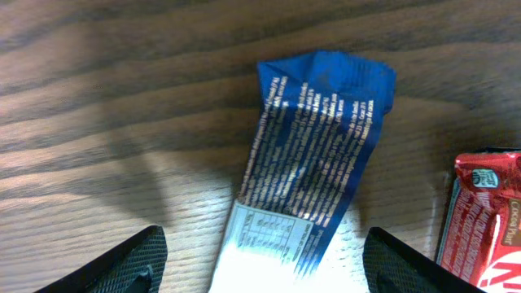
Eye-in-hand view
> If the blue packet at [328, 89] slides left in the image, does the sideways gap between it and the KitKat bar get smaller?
no
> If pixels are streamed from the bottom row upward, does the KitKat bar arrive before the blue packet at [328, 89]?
yes
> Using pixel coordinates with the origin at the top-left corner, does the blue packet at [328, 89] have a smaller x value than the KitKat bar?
yes
